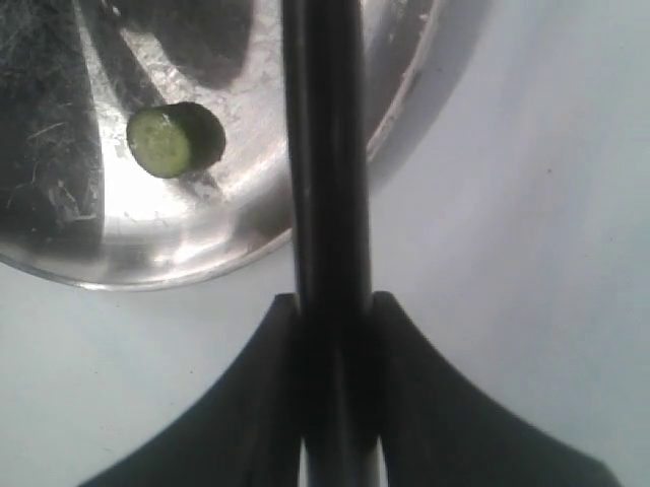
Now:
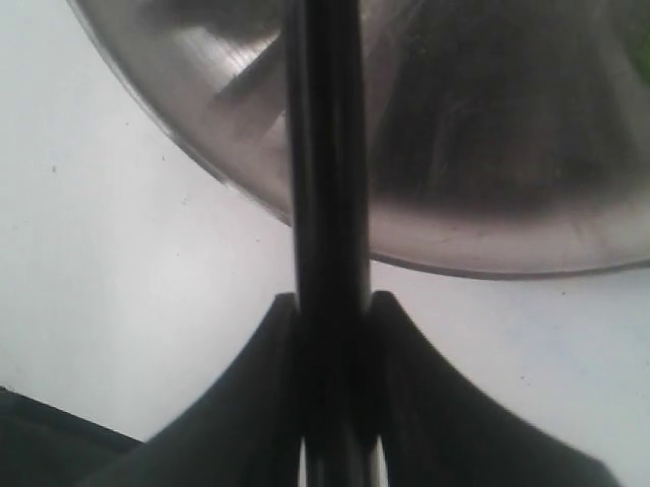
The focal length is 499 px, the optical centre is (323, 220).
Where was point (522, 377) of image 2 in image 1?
[98, 370]
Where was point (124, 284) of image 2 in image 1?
out of view
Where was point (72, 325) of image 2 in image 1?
out of view
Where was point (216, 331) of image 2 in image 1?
out of view
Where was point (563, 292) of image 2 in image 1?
[126, 303]
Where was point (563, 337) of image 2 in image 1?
[125, 341]
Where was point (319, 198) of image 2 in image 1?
moved
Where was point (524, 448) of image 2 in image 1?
on the gripper
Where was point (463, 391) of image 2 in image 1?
on the gripper
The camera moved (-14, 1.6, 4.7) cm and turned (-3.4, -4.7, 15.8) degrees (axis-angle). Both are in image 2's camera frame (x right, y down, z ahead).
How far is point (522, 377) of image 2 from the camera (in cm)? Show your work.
Same point in image 1: (98, 370)
Lens distortion: small
With the camera's turn undone = (98, 370) rotated by (3.4, 4.7, -15.8) degrees = (191, 382)
Shift in x = 191 - 522 = -331 px
Pixels from centre = 191 - 323 = -132 px
Depth = (focal length * move right - pixels from centre * move ahead) / shift = (499 * (-14) - (-132) * 4.7) / (-331) = (-6986 - (-620.4)) / (-331) = -6365.6 / (-331) = 19.2 cm
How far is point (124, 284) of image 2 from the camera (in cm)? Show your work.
Same point in image 1: out of view, so can't triangulate
Estimated depth: about 23.5 cm
